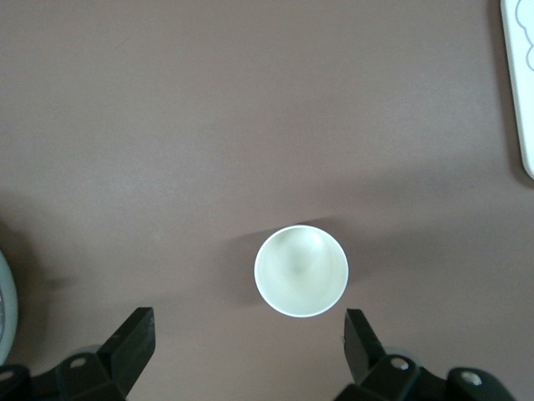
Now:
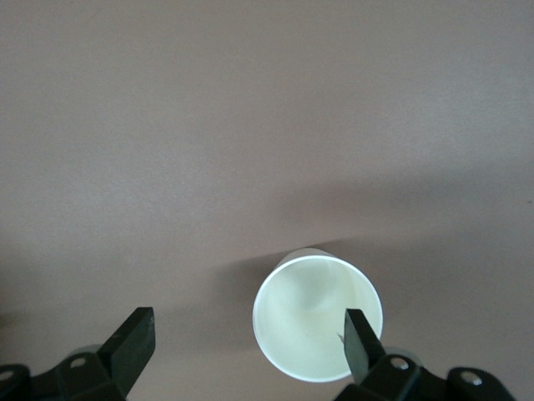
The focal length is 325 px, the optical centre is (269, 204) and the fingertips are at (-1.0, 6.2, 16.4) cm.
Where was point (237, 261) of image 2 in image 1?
[242, 235]
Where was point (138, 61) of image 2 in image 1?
[161, 76]
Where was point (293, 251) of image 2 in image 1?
[285, 226]
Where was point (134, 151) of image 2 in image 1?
[159, 149]
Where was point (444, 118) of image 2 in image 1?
[404, 121]
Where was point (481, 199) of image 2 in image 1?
[434, 185]
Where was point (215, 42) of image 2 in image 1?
[223, 59]
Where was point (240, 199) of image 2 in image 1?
[244, 186]
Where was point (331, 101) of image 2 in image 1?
[316, 107]
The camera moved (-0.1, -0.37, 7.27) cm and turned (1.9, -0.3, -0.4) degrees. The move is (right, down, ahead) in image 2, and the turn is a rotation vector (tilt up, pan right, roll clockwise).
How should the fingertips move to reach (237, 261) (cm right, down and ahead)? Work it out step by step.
Same point in image 1: (242, 235)
Lens distortion: small
With the camera's turn undone = (242, 235) rotated by (-1.9, 0.3, 0.4) degrees = (243, 246)
Shift in y = 246 − 261 = -15 px
Pixels from centre = 246 − 204 = 42 px
Depth = (focal length × move down − pixels from centre × move ahead) / shift = (325 × (-0.37) − 42 × 7.27) / (-15) = (-120.25 − 305.34) / (-15) = -425.59 / (-15) = 28.4 cm
Right of the camera = (x − centre x) × depth / focal length = (237 − 269) × 28.4 / 325 = -2.8 cm
Down from the camera = (y − centre y) × depth / focal length = (261 − 204) × 28.4 / 325 = 5.0 cm
Offset = (right, down, depth) − fingertips = (-2.8, 5.0, 28.4) − (-1.0, 6.2, 16.4) = (-1.8, -1.2, 12.0) cm
Would the fingertips close on that exact spot? no
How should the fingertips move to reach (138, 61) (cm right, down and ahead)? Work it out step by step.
Same point in image 1: (161, 76)
Lens distortion: small
With the camera's turn undone = (161, 76) rotated by (-1.9, 0.3, 0.4) degrees = (165, 88)
Shift in x = 165 − 138 = 27 px
Pixels from centre = 165 − 269 = -104 px
Depth = (focal length × move right − pixels from centre × move ahead) / shift = (325 × (-0.1) − (-104) × 7.27) / 27 = (-32.5 − (-756.08)) / 27 = 723.58 / 27 = 26.8 cm
Right of the camera = (x − centre x) × depth / focal length = (138 − 269) × 26.8 / 325 = -10.8 cm
Down from the camera = (y − centre y) × depth / focal length = (61 − 204) × 26.8 / 325 = -11.8 cm
Offset = (right, down, depth) − fingertips = (-10.8, -11.8, 26.8) − (-1.0, 6.2, 16.4) = (-9.8, -18.0, 10.4) cm
Would the fingertips close on that exact spot? no
